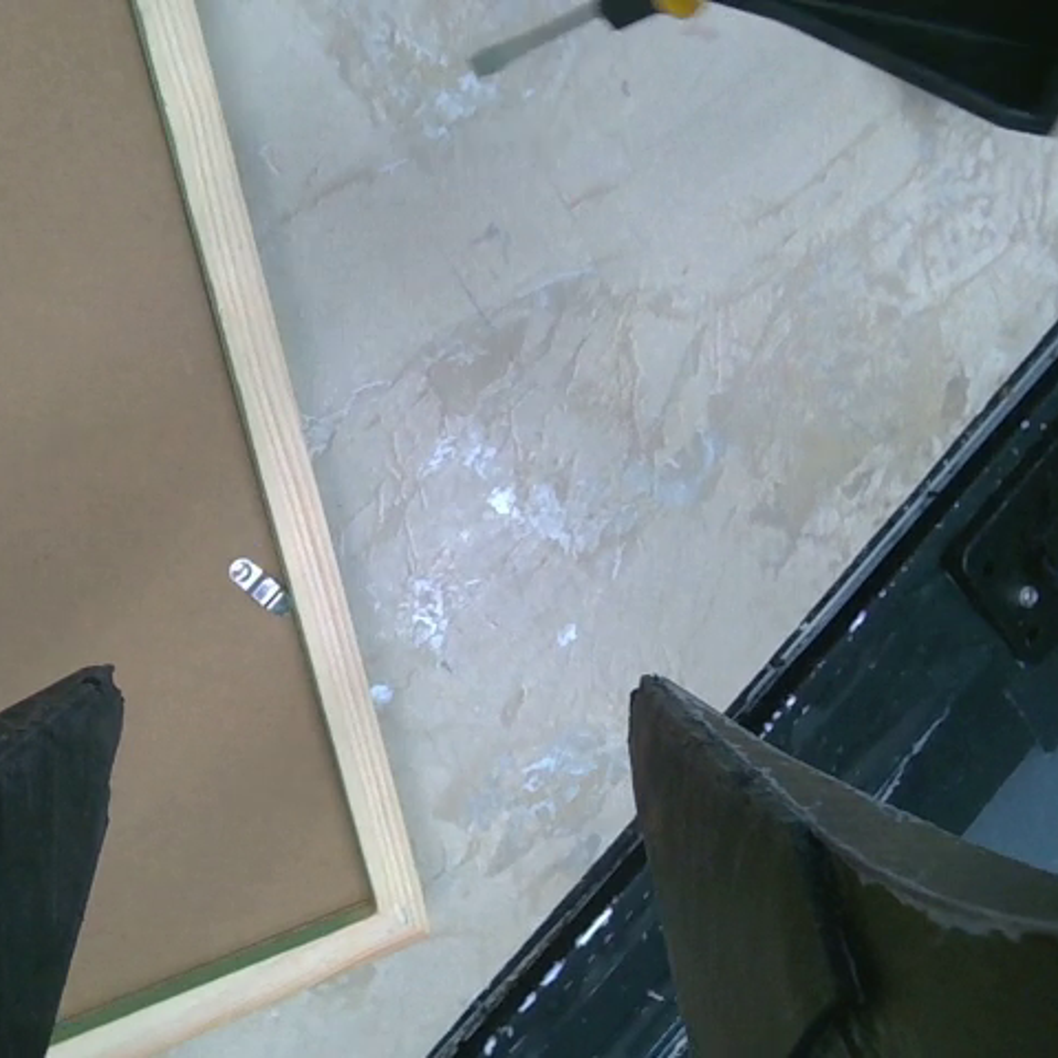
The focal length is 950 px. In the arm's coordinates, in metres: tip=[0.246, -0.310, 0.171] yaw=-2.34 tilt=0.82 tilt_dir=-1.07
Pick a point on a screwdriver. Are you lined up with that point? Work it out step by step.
Screwdriver: pixel (505, 54)
Going straight down, the gripper lands at: (250, 585)
Gap right in the image ≈ 0.083 m
Gap up in the image ≈ 0.169 m
Image right, in the arm's axes = (cos(yaw), sin(yaw)) = (cos(-2.34), sin(-2.34)) = (-0.696, -0.718)
Image up, in the arm's axes = (-sin(yaw), cos(yaw)) = (0.718, -0.696)
Move = gap right × image right + gap up × image up = 0.083 × (-0.696, -0.718) + 0.169 × (0.718, -0.696) = (0.064, -0.177) m
Goal = tip + move = (0.246, -0.310) + (0.064, -0.177) = (0.310, -0.487) m
Distance to move = √(0.064² + (-0.177)²) = 0.188 m
Lined up (within 0.02 m)? 0.188 ≥ 0.02, so no
